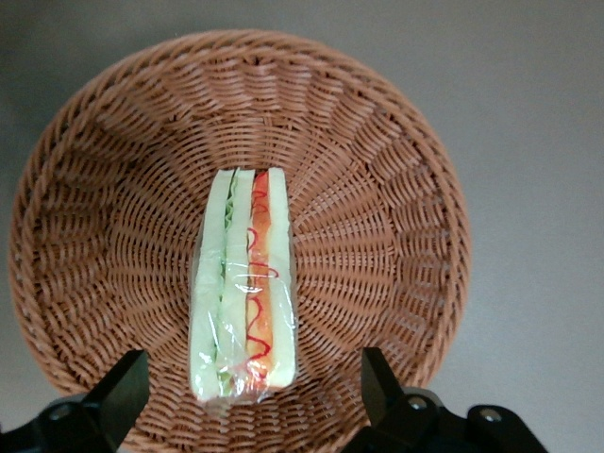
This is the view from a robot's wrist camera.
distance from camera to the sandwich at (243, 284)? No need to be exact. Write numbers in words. nineteen centimetres
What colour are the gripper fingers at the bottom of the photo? The gripper fingers are black.
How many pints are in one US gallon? There are eight pints in one US gallon.
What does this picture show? A wrapped sandwich lies in a round woven basket on a plain grey surface, with two dark gripper fingers at the bottom edge of the view.
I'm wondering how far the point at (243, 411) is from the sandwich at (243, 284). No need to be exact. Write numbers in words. fifteen centimetres
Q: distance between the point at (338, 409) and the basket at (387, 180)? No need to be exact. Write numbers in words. seventeen centimetres
